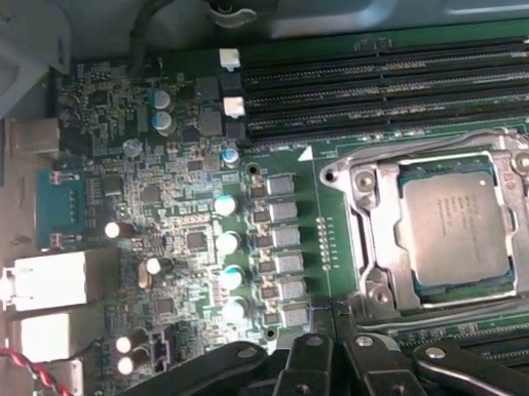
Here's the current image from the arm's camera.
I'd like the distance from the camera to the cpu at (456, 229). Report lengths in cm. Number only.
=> 16
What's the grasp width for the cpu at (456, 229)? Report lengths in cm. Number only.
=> 4
